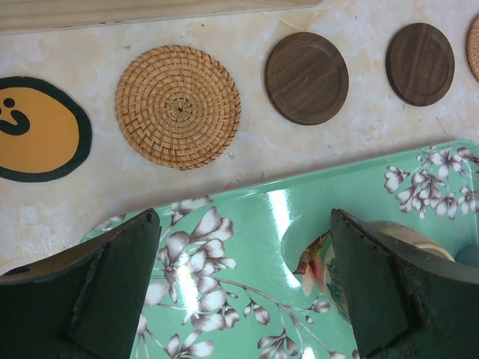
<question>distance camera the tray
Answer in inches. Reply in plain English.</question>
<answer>The depth at the tray is 10.8 inches.</answer>
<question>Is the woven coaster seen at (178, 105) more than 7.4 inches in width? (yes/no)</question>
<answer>no</answer>
